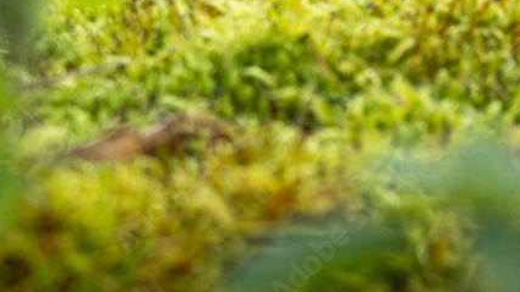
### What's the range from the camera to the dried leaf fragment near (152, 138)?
Its depth is about 30.5 cm.

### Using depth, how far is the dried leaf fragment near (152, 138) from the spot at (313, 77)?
Around 4.0 cm.

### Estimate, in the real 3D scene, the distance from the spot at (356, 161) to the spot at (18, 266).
~7.2 cm

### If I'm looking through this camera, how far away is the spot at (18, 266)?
Roughly 28.4 cm.

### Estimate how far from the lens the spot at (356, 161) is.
29.9 cm, roughly.

